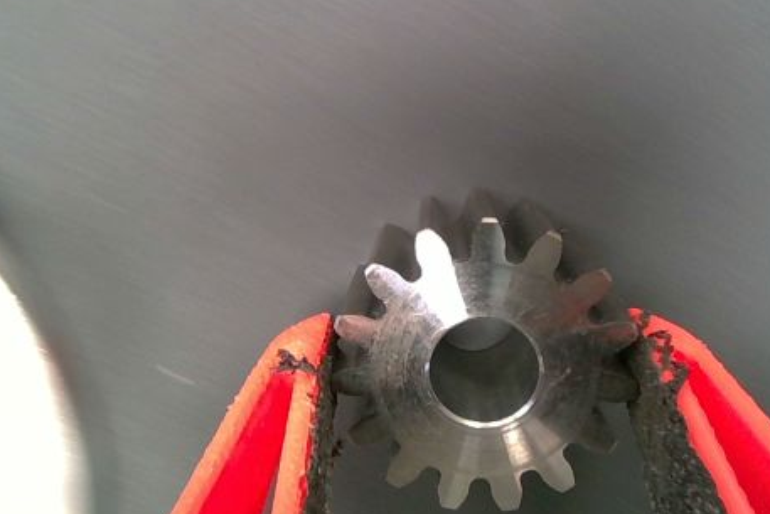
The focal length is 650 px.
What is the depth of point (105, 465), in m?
0.118
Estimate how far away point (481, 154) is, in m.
0.112
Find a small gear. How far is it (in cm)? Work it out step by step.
Location: (487, 410)
Edges: (437, 470), (544, 221)
Apparent size = sqrt((544 - 437)**2 + (470 - 221)**2) = 271 px
Physical size ~ 3.7 cm
Depth = focal length * physical size / apparent size = 650 * 3.7 / 271 = 8.9 cm
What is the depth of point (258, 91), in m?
0.109
